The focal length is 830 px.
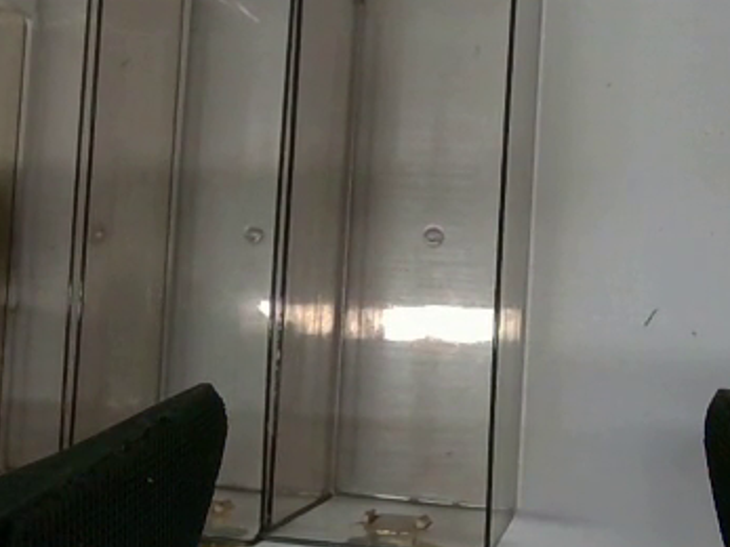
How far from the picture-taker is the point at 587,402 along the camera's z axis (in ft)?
1.03

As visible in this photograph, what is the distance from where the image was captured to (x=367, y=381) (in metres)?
0.34

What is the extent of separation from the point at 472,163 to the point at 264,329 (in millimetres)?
113

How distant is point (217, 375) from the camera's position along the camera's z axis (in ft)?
1.21

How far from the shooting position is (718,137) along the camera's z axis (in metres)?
0.30

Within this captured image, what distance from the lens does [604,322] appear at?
31.4 centimetres

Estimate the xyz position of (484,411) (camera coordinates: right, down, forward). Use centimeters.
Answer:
(4.9, 5.5, 32.8)

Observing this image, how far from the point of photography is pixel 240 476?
36.0 centimetres

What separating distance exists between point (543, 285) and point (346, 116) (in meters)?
0.11

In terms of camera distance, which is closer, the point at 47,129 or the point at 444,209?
the point at 444,209

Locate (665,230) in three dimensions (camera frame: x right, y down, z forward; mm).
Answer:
(117, -17, 309)

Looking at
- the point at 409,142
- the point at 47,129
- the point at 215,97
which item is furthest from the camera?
the point at 47,129

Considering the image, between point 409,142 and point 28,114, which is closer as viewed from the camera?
point 409,142

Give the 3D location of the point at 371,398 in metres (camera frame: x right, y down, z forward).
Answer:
(0.003, 0.052, 0.344)

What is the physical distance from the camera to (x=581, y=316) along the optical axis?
1.042ft

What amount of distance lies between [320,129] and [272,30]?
50mm

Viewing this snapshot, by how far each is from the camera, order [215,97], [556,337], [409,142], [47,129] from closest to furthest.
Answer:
[556,337], [409,142], [215,97], [47,129]

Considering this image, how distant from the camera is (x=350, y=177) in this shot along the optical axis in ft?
1.16

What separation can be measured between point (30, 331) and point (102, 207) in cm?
6.6

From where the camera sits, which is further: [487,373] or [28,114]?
[28,114]

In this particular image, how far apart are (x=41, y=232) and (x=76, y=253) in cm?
2.2

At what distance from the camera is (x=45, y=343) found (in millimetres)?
396

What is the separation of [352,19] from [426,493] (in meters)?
0.20
